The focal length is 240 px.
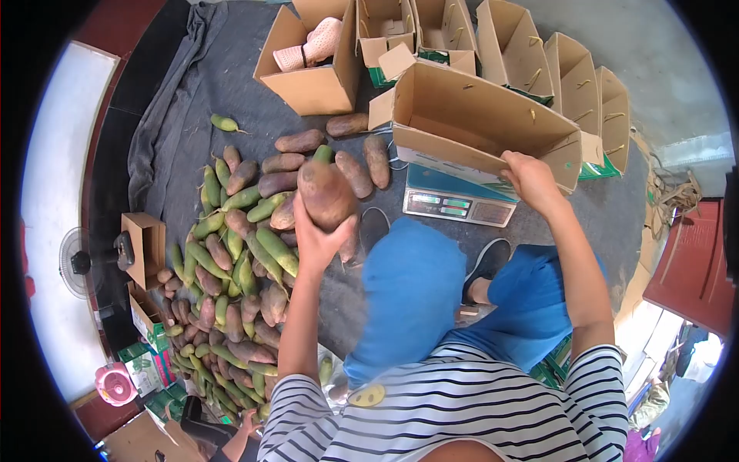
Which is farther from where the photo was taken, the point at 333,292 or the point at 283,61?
the point at 333,292

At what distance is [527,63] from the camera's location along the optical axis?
52.5cm

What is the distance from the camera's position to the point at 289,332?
33.8 cm

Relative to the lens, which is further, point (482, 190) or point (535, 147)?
point (482, 190)

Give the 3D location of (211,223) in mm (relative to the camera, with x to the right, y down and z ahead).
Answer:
(-636, -10, 713)

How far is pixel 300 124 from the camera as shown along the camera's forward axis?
731 mm

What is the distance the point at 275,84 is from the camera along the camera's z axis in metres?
0.51

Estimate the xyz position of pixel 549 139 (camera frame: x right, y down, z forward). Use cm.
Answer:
(38.1, -19.8, 41.8)

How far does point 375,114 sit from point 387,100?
3.9 cm

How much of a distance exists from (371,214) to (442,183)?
0.769 ft

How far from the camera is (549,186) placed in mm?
286

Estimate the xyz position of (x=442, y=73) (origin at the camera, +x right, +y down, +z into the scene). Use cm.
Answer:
(10.9, -28.2, 36.2)

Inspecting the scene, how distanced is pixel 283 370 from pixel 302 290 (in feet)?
0.49

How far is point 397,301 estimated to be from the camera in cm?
26.3

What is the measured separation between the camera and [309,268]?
0.35 metres

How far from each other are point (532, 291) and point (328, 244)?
0.38 m

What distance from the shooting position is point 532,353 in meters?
0.34

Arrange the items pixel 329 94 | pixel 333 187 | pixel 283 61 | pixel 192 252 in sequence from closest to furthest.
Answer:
pixel 333 187 → pixel 283 61 → pixel 329 94 → pixel 192 252

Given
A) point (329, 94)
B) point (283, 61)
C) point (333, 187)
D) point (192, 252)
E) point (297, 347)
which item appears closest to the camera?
point (333, 187)

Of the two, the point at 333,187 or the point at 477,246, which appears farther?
the point at 477,246

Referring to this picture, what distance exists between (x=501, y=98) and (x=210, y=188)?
0.98m

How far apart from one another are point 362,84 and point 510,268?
734 millimetres

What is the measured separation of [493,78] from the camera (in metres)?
0.46
